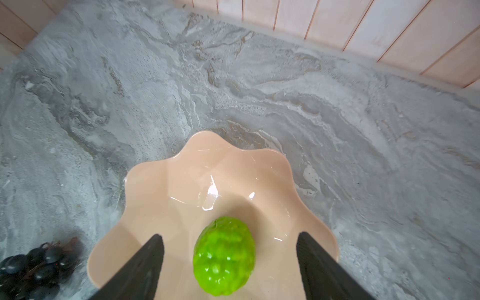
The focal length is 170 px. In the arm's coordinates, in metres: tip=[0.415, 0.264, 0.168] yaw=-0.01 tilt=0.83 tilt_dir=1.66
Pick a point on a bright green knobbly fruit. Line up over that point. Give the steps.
Bright green knobbly fruit: at (224, 256)
Where the gripper would land: (236, 229)
Offset right in the image ≈ -0.012 m
Offset up in the image ≈ -0.022 m
Image right, in the arm's axes = (cos(yaw), sin(yaw)) = (cos(-0.01), sin(-0.01)) = (1.000, -0.010)
Image up, in the arm's axes = (-sin(yaw), cos(yaw)) = (0.010, 1.000)
Move = offset right · image right + offset up · image up = -0.012 · (1.000, -0.010) + (-0.022) · (0.010, 1.000) = (-0.012, -0.022) m
New position = tip + move = (0.415, 0.264) + (-0.012, -0.022) = (0.403, 0.242) m
Distance to move = √((-0.012)² + (-0.022)²) = 0.025 m
Lined up already (within 0.02 m)? 0.025 ≥ 0.02, so no
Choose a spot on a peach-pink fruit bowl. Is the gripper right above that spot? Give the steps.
Peach-pink fruit bowl: at (160, 198)
Where the gripper would land: (236, 229)
Offset right in the image ≈ -0.104 m
Offset up in the image ≈ 0.034 m
Image right, in the arm's axes = (cos(yaw), sin(yaw)) = (cos(-0.01), sin(-0.01)) = (1.000, -0.010)
Image up, in the arm's axes = (-sin(yaw), cos(yaw)) = (0.010, 1.000)
Move = offset right · image right + offset up · image up = -0.104 · (1.000, -0.010) + 0.034 · (0.010, 1.000) = (-0.104, 0.035) m
New position = tip + move = (0.415, 0.264) + (-0.104, 0.035) = (0.311, 0.299) m
Distance to move = √((-0.104)² + 0.035²) = 0.110 m
Lined up (within 0.02 m)? 0.110 ≥ 0.02, so no
